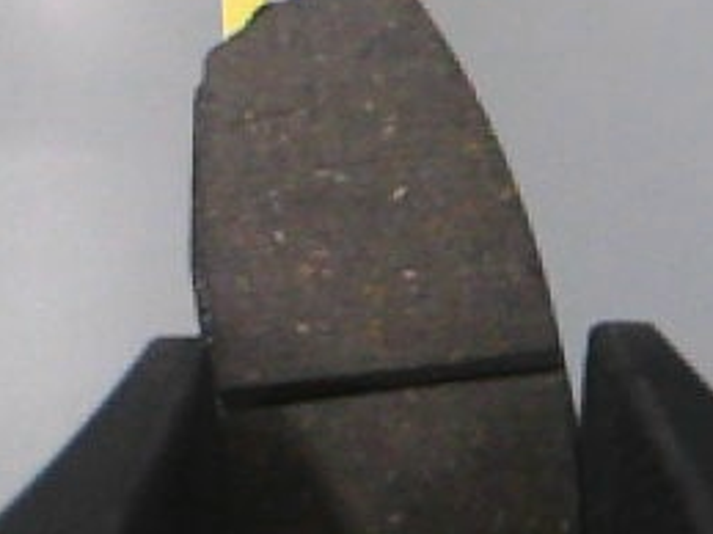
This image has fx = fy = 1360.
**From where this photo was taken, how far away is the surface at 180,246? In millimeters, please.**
1458 millimeters

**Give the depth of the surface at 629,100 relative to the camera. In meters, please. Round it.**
1.55 meters

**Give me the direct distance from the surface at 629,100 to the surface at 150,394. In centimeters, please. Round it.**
149 centimeters

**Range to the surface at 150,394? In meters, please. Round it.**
0.11 meters

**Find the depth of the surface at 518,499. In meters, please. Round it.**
0.12 meters

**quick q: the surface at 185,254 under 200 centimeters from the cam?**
yes

